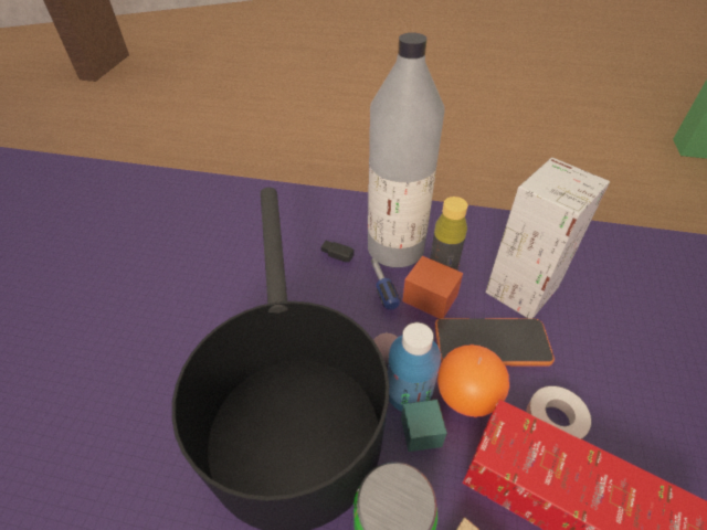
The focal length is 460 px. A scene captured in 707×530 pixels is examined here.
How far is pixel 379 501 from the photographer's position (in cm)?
37.8

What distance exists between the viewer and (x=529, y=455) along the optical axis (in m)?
0.435

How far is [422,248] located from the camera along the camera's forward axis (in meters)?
0.688

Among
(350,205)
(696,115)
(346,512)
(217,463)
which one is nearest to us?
(346,512)

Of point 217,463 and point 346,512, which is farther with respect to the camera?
point 217,463

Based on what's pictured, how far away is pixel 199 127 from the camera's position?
216.9cm

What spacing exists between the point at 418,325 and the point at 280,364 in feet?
0.642

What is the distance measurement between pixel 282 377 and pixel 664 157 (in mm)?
2078

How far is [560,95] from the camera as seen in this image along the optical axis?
7.696 feet

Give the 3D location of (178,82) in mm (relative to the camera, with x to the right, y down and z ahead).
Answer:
(-942, -983, 2487)

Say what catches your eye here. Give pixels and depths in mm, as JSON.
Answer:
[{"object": "bottle", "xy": [450, 233], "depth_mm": 602}, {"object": "pot", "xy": [283, 404], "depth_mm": 536}, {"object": "block", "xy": [432, 287], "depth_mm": 600}]

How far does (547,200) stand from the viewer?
50.1 cm

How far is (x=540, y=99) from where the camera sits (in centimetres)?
231.7

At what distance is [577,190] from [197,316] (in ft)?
1.637

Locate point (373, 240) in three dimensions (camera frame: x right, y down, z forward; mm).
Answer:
(30, -36, 673)

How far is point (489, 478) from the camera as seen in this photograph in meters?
0.439

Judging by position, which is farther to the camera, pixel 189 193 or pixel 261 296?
pixel 189 193

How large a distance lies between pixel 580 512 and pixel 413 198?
377 mm
